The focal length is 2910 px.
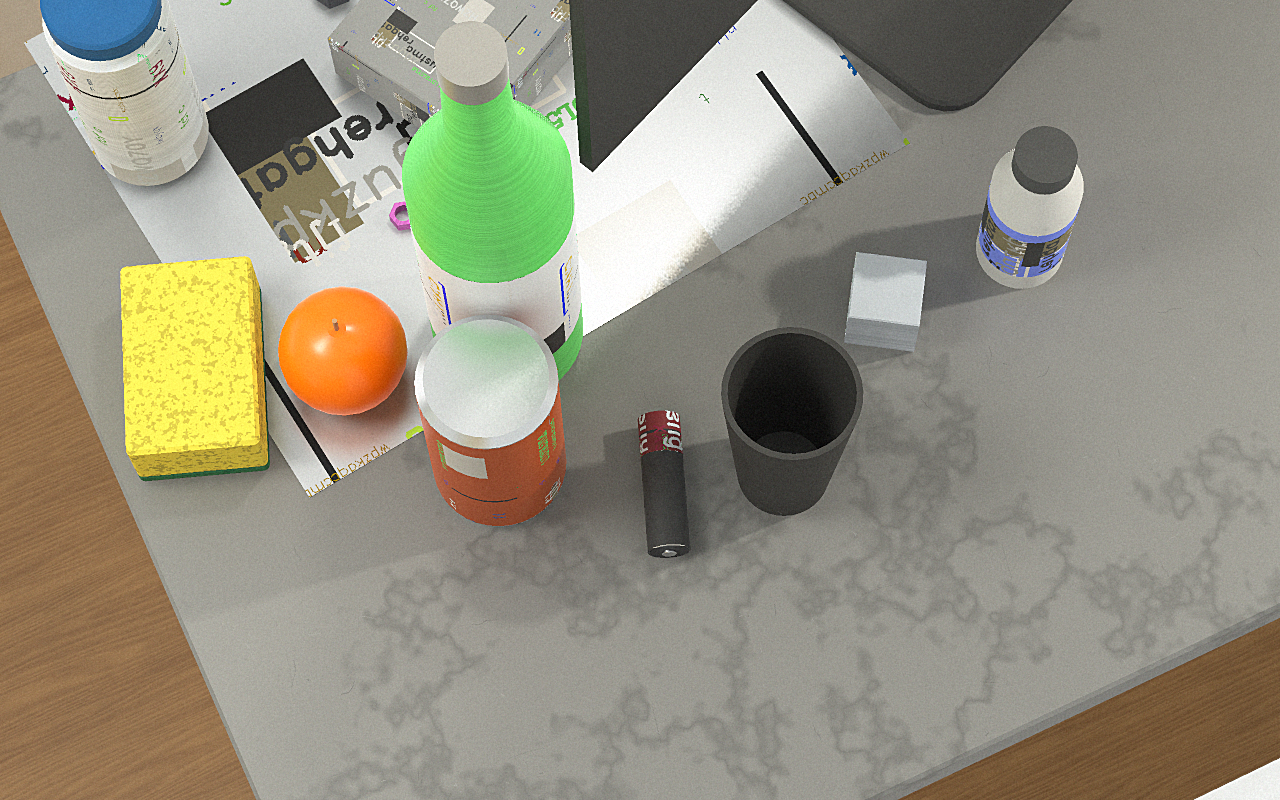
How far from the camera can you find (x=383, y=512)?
143.9cm

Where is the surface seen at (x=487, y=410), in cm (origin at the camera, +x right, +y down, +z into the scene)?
(-7.0, 0.5, 132.7)

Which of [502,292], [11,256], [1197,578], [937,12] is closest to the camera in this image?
[502,292]

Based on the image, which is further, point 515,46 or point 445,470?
point 515,46

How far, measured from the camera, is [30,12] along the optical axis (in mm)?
2172

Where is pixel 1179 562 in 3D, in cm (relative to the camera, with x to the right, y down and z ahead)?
(26.4, 8.0, 142.6)

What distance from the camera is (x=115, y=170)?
148.6 cm

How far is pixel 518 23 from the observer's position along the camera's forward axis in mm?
1487

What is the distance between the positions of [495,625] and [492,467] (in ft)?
0.343

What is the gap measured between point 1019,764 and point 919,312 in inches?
34.66

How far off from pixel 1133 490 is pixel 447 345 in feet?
1.163

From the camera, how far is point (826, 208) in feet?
4.905

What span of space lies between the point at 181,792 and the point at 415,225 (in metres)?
1.040

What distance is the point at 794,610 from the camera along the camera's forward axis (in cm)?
142.0

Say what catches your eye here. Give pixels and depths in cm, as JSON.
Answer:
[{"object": "sponge", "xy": [194, 369], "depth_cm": 142.2}, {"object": "bottle", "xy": [493, 200], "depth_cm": 126.3}]

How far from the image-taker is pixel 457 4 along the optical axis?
4.893ft

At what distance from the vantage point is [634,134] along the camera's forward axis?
1.510m

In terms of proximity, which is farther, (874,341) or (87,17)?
(874,341)
